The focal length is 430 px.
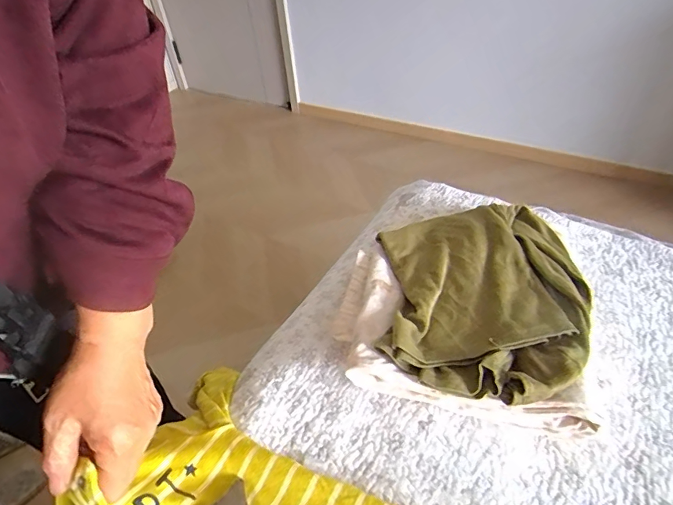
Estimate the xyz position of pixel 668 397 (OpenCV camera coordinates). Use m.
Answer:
(0.310, 0.135, 0.400)

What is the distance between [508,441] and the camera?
379 millimetres

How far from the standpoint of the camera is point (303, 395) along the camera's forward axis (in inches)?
16.91

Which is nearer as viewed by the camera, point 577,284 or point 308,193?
point 577,284

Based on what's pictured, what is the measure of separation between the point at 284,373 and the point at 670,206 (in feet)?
7.14

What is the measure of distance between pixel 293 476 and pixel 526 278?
0.31 meters

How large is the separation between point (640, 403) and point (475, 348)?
0.545ft

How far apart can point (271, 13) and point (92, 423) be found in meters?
2.19

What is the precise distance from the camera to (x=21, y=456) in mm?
1041

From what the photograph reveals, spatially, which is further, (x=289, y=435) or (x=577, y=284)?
(x=577, y=284)

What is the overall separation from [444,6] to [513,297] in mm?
1169

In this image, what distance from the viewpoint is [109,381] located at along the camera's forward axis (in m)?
0.31

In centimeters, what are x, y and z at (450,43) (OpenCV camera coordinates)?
(36.9, -67.7, 139.0)

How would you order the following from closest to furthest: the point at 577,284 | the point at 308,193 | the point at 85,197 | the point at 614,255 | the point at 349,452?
1. the point at 85,197
2. the point at 349,452
3. the point at 577,284
4. the point at 614,255
5. the point at 308,193

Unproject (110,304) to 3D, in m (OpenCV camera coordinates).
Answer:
(-0.168, 0.039, 0.319)

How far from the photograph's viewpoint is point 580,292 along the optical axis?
444 millimetres

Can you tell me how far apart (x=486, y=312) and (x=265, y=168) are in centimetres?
171.5

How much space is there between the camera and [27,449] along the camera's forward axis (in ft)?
3.47

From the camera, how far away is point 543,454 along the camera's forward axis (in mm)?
373

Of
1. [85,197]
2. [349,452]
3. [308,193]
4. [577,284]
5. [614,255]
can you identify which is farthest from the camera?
[308,193]

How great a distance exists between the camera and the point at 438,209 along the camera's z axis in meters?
0.64

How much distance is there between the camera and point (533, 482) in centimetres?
35.3

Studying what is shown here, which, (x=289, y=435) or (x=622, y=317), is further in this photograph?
(x=622, y=317)
